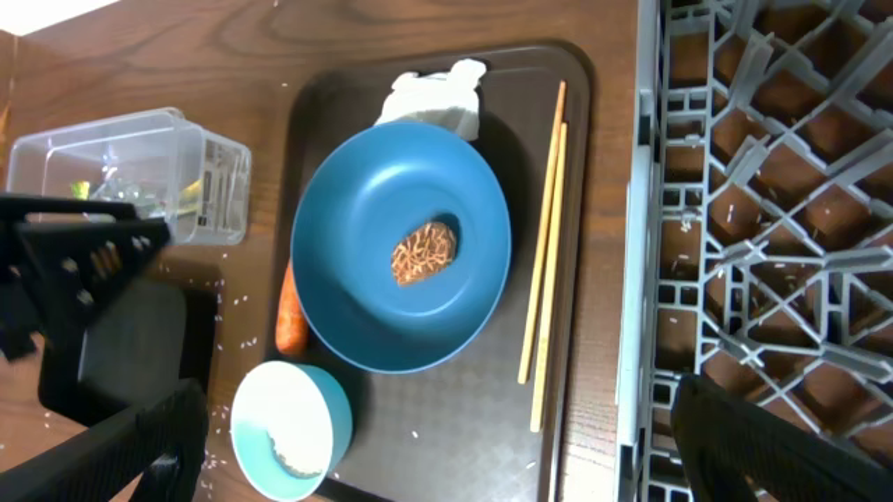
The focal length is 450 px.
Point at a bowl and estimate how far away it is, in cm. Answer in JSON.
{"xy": [405, 179], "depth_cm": 40.9}
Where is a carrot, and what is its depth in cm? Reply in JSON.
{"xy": [293, 328], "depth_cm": 43.1}
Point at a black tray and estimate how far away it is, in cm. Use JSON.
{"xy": [476, 458], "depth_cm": 36.5}
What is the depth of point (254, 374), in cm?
41.6
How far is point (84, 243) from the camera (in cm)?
25.4
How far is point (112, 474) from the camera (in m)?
0.066
